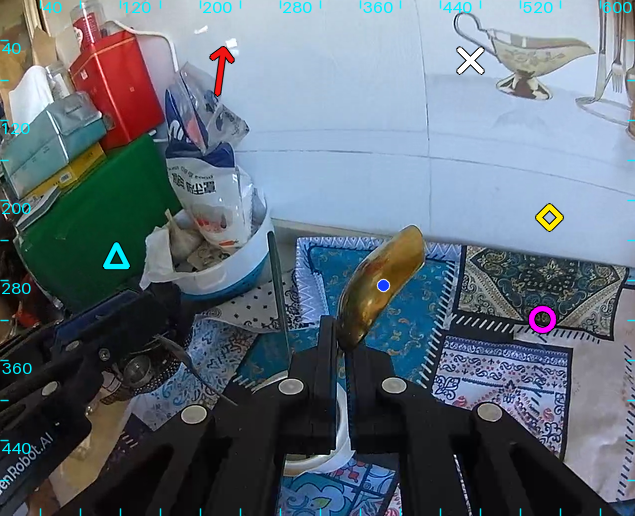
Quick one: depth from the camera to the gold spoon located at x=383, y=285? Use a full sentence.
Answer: From the viewpoint of this photo, the gold spoon located at x=383, y=285 is 0.104 metres away.
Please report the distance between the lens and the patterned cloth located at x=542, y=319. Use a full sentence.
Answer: Along the camera's viewing axis, the patterned cloth located at x=542, y=319 is 0.309 metres out.
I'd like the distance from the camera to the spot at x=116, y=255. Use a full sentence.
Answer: Along the camera's viewing axis, the spot at x=116, y=255 is 0.412 metres out.
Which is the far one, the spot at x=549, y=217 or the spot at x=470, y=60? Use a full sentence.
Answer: Given the spot at x=549, y=217 and the spot at x=470, y=60, the farther one from the lens is the spot at x=549, y=217.
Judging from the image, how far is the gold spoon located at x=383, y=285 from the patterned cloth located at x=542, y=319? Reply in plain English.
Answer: Straight-line distance, the gold spoon located at x=383, y=285 to the patterned cloth located at x=542, y=319: 0.341 metres.
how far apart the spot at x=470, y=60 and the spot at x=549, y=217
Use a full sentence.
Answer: The distance separating the spot at x=470, y=60 and the spot at x=549, y=217 is roughly 0.197 metres.
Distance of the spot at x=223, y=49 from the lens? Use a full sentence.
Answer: In camera coordinates, the spot at x=223, y=49 has a depth of 0.313 metres.
